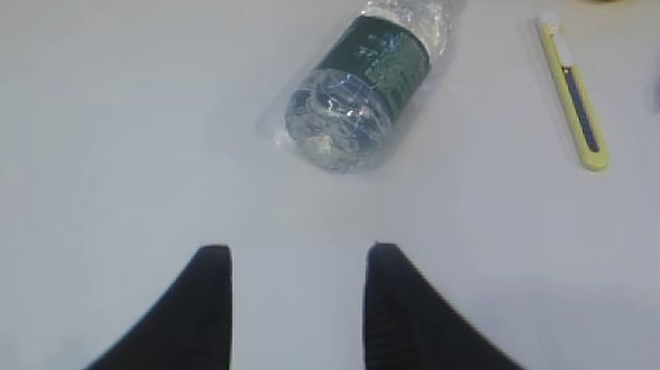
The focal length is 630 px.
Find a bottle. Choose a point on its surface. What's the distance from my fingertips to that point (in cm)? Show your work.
Where the fingertips would meet: pixel (298, 290), depth ≈ 12.0 cm
Bottle: pixel (344, 108), depth ≈ 35.6 cm
Ahead = object depth − fingertip depth = 35.6 − 12.0 = 23.6 cm
Right of the fingertips ≈ 3.0 cm
Down from the fingertips ≈ -4.0 cm
Distance = √(ahead² + right² + down²) = √(23.6² + 3.0² + (-4.0)²) = 24.1 cm
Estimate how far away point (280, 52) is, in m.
0.452
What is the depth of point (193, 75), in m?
0.440
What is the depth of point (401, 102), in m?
0.374
